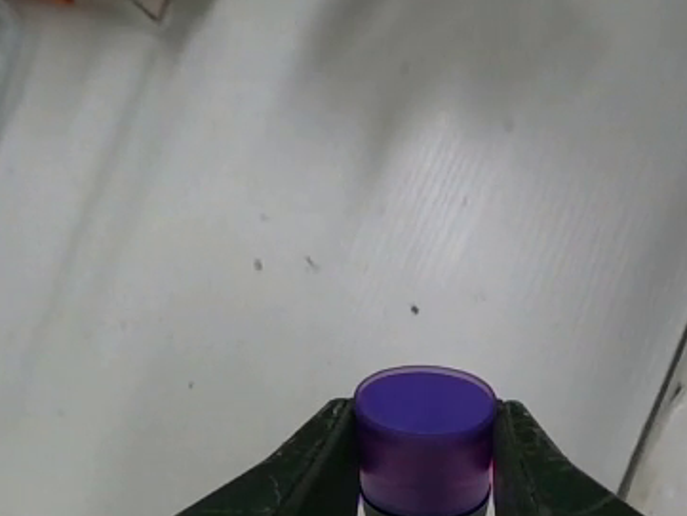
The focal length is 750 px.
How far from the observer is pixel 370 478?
0.444 ft

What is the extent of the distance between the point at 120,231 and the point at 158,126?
5.9 centimetres

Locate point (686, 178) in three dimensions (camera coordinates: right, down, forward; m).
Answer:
(0.163, -0.039, 0.341)

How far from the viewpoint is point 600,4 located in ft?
1.196

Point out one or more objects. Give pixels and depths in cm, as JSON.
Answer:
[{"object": "purple-capped marker", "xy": [425, 505], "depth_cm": 13.2}]

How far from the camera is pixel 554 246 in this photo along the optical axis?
1.157ft

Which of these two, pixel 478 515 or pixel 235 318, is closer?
pixel 478 515

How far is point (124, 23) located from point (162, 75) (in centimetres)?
3.7

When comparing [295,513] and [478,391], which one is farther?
[478,391]

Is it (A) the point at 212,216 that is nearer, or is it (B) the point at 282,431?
(B) the point at 282,431

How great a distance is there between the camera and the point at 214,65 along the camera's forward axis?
1.361ft

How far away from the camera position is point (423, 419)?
12.7 cm

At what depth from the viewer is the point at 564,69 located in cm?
36.5

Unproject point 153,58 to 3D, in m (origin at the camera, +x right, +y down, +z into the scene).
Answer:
(-0.099, -0.105, 0.425)

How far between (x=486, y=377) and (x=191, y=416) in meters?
0.152

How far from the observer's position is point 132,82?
42.6 cm

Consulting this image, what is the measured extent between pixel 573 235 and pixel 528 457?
0.266 metres

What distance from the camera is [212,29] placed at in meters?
0.418
